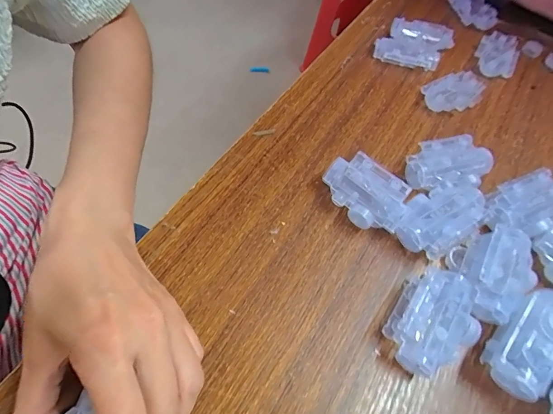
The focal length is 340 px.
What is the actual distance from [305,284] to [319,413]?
0.263 ft

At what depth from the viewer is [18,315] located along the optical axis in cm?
31.0

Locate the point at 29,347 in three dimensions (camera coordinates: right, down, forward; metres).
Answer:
(-0.128, 0.073, 0.179)

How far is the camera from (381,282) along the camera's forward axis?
0.255 m

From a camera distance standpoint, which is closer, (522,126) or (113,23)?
(113,23)

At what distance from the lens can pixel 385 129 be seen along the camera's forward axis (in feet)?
1.086

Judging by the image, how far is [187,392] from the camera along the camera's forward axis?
0.596 feet

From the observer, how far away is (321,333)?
0.770ft

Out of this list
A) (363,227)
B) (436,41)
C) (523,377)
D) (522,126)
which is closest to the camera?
(523,377)

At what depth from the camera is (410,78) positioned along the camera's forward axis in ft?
1.195

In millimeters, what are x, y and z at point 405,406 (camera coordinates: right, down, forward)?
(81, 126, 216)

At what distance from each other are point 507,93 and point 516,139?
6.1 centimetres

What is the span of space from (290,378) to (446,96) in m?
0.302

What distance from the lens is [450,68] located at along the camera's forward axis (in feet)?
1.300

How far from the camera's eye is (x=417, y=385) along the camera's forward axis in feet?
0.731

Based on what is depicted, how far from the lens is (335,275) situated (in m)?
0.254

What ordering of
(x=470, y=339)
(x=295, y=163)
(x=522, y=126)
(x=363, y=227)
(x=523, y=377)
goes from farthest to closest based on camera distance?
(x=522, y=126)
(x=295, y=163)
(x=363, y=227)
(x=470, y=339)
(x=523, y=377)

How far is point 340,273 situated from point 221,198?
110 mm

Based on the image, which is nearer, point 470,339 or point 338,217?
point 470,339

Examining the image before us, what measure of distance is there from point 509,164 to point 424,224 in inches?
5.49

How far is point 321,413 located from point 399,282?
106 millimetres

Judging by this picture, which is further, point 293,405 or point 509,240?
point 509,240

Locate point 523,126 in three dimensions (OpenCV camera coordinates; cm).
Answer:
(24.7, -8.1, 34.4)
